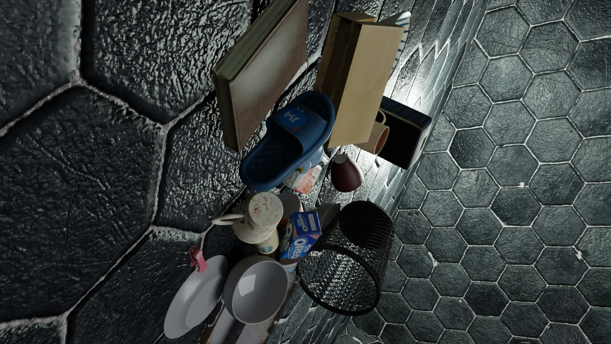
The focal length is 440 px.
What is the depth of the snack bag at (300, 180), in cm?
96.8
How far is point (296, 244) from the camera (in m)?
0.930
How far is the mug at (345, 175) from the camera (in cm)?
118.6
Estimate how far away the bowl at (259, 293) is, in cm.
86.8
